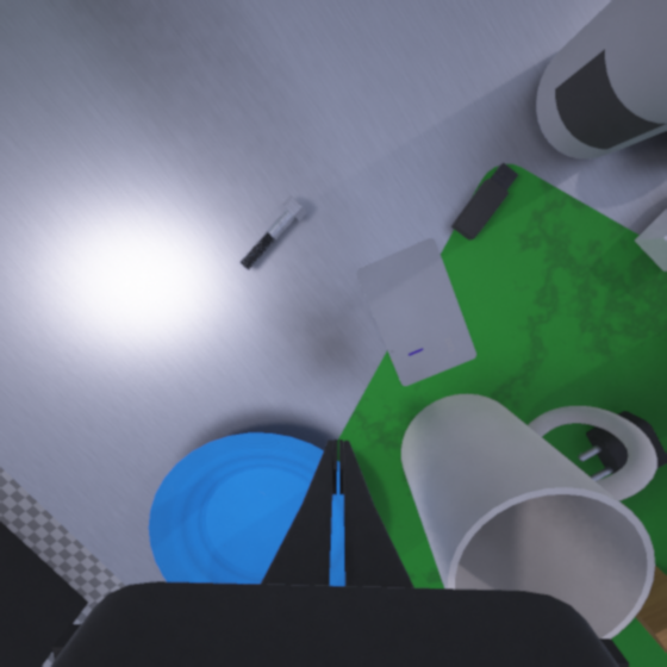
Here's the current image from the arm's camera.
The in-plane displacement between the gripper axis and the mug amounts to 12 centimetres to the right and 7 centimetres down.
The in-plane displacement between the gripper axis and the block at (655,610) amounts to 23 centimetres to the right and 15 centimetres down.
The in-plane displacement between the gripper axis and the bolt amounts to 4 centimetres to the left and 11 centimetres up.
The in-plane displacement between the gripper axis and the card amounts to 5 centimetres to the right and 6 centimetres up.
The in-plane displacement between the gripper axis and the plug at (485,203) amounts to 9 centimetres to the right and 13 centimetres up.
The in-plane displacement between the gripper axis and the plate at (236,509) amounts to 7 centimetres to the left and 8 centimetres down.
